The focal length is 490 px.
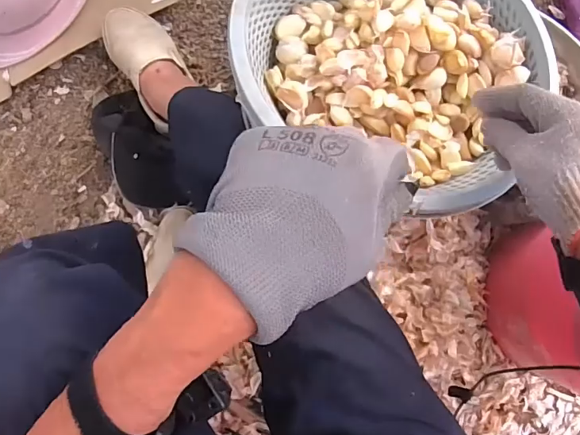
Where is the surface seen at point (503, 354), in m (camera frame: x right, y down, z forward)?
(0.364, 0.218, 0.749)

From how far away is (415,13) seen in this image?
44.1cm

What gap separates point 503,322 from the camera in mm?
719

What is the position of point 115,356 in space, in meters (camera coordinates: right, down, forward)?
(-0.091, 0.069, 0.234)

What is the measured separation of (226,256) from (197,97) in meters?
0.48

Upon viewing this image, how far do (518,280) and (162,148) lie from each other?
1.885 feet

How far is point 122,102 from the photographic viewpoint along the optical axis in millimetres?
771

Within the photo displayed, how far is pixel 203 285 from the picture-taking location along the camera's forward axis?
0.715 ft

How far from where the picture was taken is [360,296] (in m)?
0.42

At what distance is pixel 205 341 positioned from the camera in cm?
21.5

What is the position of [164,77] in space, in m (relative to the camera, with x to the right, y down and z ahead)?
(-0.183, -0.216, 0.701)

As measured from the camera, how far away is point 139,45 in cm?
71.6

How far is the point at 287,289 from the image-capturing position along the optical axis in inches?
8.56

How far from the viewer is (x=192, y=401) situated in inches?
11.11
